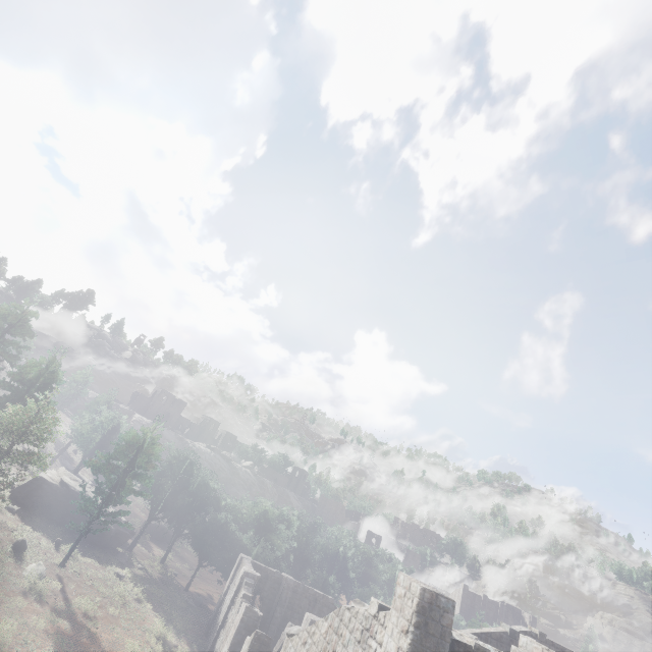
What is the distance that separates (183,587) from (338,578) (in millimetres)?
28893

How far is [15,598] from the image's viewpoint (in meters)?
19.3

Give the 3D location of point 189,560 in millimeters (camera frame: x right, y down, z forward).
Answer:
(-21003, 36263, 50344)

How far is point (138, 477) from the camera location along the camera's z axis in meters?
28.2

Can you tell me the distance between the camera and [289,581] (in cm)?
3347

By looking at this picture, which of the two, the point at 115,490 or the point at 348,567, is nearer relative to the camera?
the point at 115,490

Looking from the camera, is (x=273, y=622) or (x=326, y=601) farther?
(x=326, y=601)

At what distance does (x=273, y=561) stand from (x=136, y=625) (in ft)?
70.1

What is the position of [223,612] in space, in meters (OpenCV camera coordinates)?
(-8.73, 24.47, 27.81)

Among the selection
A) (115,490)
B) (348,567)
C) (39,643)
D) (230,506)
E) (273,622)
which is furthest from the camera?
(348,567)

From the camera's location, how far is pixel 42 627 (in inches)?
744

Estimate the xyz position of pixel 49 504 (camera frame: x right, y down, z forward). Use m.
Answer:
(-26.18, 16.92, 30.86)

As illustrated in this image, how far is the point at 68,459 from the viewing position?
54.8 m

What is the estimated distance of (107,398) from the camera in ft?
194

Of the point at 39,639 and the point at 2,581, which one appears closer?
the point at 39,639

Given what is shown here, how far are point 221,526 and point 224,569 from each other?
4.48 m

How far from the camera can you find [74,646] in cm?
1925

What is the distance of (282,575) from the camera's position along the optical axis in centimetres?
3369

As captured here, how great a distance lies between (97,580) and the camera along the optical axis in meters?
26.3

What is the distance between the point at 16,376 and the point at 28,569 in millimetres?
15575

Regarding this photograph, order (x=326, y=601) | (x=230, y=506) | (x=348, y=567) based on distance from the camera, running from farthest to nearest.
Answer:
(x=348, y=567) → (x=230, y=506) → (x=326, y=601)

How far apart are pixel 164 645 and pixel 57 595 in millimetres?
8673

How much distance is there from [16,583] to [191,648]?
13.9 meters
